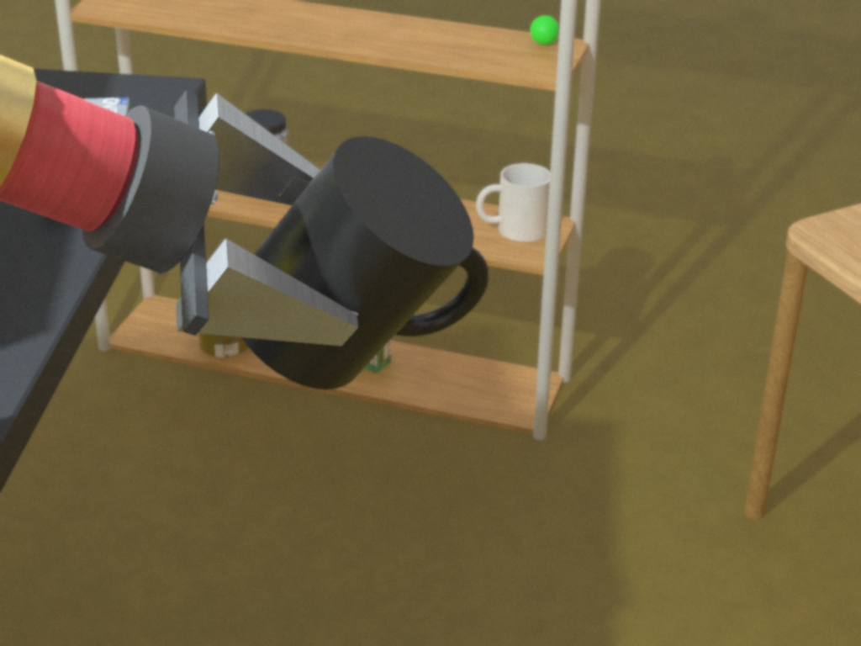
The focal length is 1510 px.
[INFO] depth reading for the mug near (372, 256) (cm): 58
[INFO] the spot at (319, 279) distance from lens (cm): 59
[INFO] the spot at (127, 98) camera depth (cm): 114
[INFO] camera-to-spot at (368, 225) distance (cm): 58
